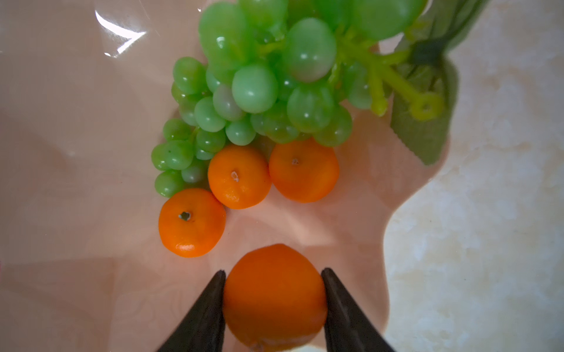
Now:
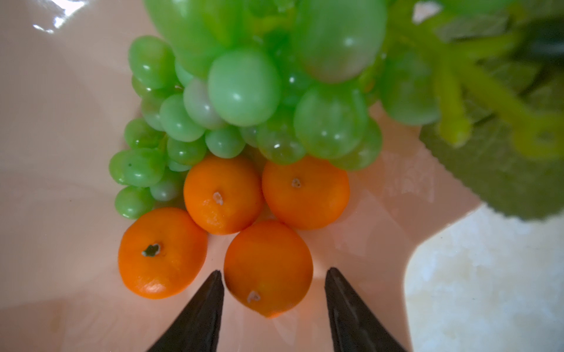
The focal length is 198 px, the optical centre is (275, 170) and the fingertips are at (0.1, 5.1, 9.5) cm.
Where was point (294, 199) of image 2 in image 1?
[294, 175]
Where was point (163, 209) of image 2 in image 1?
[191, 189]
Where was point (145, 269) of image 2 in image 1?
[179, 231]
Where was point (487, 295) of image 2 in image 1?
[478, 276]
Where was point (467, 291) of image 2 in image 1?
[458, 272]
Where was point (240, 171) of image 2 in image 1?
[252, 156]
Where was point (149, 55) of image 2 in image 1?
[187, 70]
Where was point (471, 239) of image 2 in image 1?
[459, 223]
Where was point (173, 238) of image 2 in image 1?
[200, 209]
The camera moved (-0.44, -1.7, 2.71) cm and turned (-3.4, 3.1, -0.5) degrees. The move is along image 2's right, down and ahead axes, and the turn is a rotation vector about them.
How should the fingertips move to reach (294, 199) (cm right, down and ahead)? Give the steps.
Match in image 1: (294, 175)
Lens distortion: small
Without the rotation = (294, 175) rotated by (3.4, -3.1, 0.5) degrees = (283, 163)
Parallax in y = 163 - 199 = -36 px
Pixels from centre = 163 - 170 = -7 px
Depth = (focal length · move down - pixels from centre · move ahead) / parallax = (198 · (-1.7) - (-7) · 2.71) / (-36) = (-336.6 - (-18.97)) / (-36) = -317.63 / (-36) = 8.8 cm
Right of the camera = (x - centre x) · depth / focal length = (294 - 275) · 8.8 / 198 = 0.8 cm
Down from the camera = (y - centre y) · depth / focal length = (199 - 170) · 8.8 / 198 = 1.3 cm
From the fingertips = (right, down, depth) - fingertips = (0.8, 1.3, 8.8) - (0.1, 5.1, 9.5) = (0.7, -3.8, -0.7) cm
Between the fingers? no
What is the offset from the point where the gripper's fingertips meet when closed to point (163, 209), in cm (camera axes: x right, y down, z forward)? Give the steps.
Match in image 1: (191, 189)
Lens distortion: small
Without the rotation = (191, 189) rotated by (3.4, -3.1, 0.5) degrees = (178, 177)
Parallax in y = 177 - 209 = -32 px
Pixels from centre = 177 - 170 = 7 px
Depth = (focal length · move down - pixels from centre · move ahead) / parallax = (198 · (-1.7) - 7 · 2.71) / (-32) = (-336.6 - 18.97) / (-32) = -355.57 / (-32) = 11.1 cm
Right of the camera = (x - centre x) · depth / focal length = (163 - 275) · 11.1 / 198 = -6.3 cm
Down from the camera = (y - centre y) · depth / focal length = (209 - 170) · 11.1 / 198 = 2.2 cm
From the fingertips = (right, down, depth) - fingertips = (-6.3, 2.2, 11.1) - (0.1, 5.1, 9.5) = (-6.4, -2.9, 1.6) cm
Between the fingers? no
